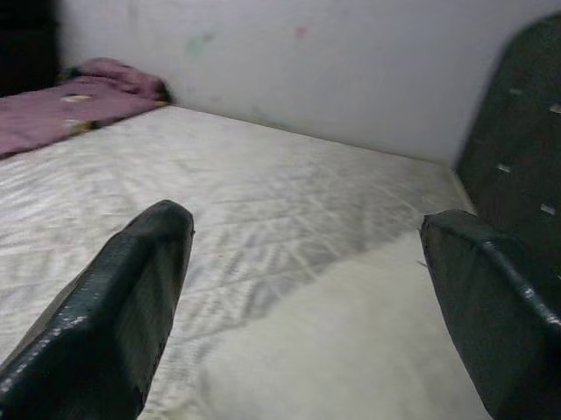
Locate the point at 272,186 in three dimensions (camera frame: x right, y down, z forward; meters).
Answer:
(-0.024, -0.056, 1.041)

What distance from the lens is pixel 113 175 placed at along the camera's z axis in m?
0.966

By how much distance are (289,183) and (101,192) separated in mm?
511

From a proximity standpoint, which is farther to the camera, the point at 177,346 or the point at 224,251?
the point at 224,251

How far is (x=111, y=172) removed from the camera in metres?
0.974

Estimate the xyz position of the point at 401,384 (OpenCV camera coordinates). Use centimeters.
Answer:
(12.3, 18.3, 36.4)

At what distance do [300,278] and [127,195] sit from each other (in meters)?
0.485

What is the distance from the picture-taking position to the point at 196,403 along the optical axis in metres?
0.462

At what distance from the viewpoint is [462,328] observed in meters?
0.081

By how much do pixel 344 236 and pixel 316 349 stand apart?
19.13 inches

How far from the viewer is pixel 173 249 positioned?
83mm

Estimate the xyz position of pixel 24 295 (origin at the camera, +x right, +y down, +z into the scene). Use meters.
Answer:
(-0.414, 0.144, 0.577)

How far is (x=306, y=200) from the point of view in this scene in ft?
3.266

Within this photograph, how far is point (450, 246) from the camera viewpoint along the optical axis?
0.279ft

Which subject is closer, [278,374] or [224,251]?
[278,374]

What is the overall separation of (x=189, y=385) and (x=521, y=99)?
1.033 meters

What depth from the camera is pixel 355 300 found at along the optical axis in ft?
1.525

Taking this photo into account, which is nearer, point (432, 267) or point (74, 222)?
point (432, 267)

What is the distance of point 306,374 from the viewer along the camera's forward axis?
37.6 centimetres

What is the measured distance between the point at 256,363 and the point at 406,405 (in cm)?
15.9

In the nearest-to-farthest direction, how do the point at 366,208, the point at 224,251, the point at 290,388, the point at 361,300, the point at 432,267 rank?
the point at 432,267, the point at 290,388, the point at 361,300, the point at 224,251, the point at 366,208

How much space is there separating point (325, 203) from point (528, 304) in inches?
37.01

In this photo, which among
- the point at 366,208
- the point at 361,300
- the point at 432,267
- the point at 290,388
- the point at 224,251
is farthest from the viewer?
the point at 366,208
